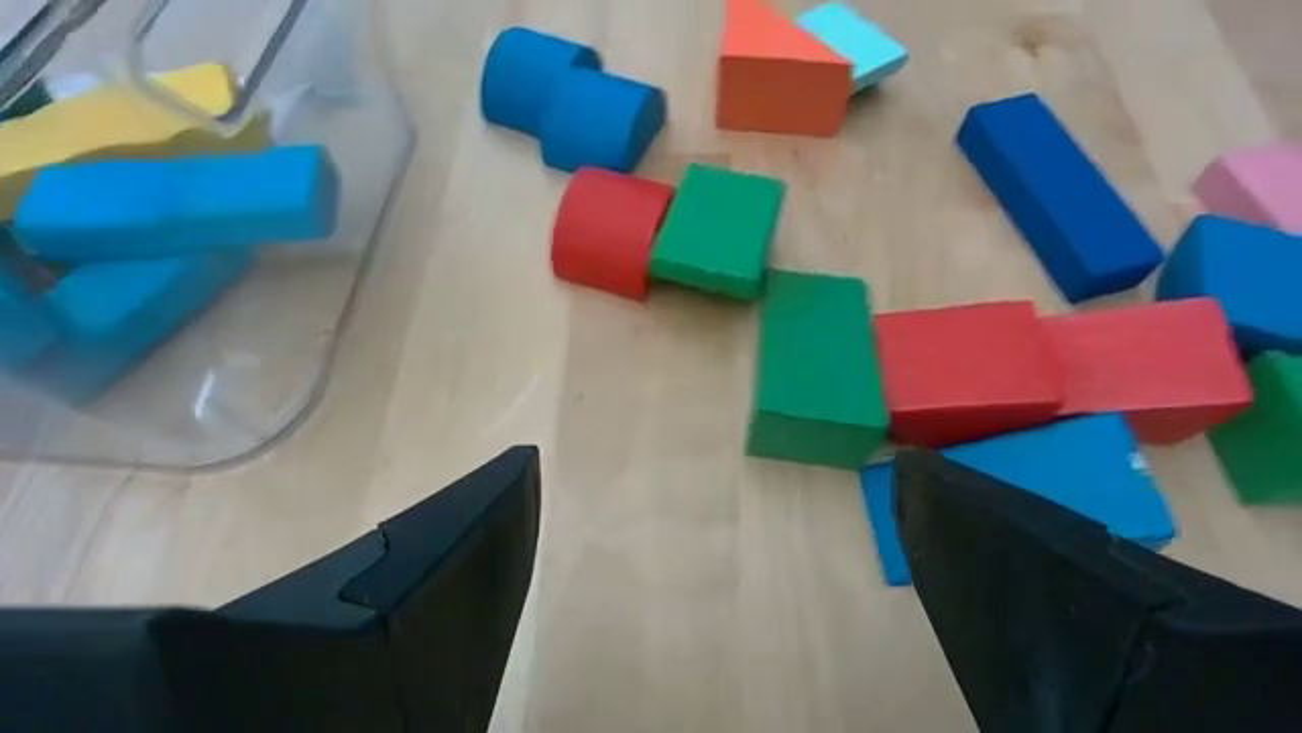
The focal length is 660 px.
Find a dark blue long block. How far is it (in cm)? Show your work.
Location: (1058, 194)
Endpoints: (985, 102), (1126, 290)
Size in pixels = sqrt((1126 - 985)^2 + (290 - 102)^2) = 235 px
Physical size: about 7.3 cm
Distance = focal length * physical size / size in pixels = 660 * 7.3 / 235 = 20.5 cm
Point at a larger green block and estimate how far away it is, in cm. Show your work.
Location: (818, 367)
Endpoints: (757, 364), (878, 375)
Size in pixels = sqrt((878 - 757)^2 + (375 - 364)^2) = 121 px
Physical size: about 2.9 cm
Distance = focal length * physical size / size in pixels = 660 * 2.9 / 121 = 15.8 cm
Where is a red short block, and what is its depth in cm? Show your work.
Location: (607, 229)
Endpoints: (591, 288), (622, 176)
Size in pixels = sqrt((622 - 591)^2 + (288 - 176)^2) = 116 px
Physical size: about 3.3 cm
Distance = focal length * physical size / size in pixels = 660 * 3.3 / 116 = 18.8 cm
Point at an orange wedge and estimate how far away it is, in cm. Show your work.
Location: (778, 76)
Endpoints: (718, 63), (848, 73)
Size in pixels = sqrt((848 - 718)^2 + (73 - 63)^2) = 130 px
Physical size: about 4.0 cm
Distance = focal length * physical size / size in pixels = 660 * 4.0 / 130 = 20.3 cm
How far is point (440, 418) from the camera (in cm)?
17.7
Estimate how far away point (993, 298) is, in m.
0.193
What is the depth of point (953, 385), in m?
0.154
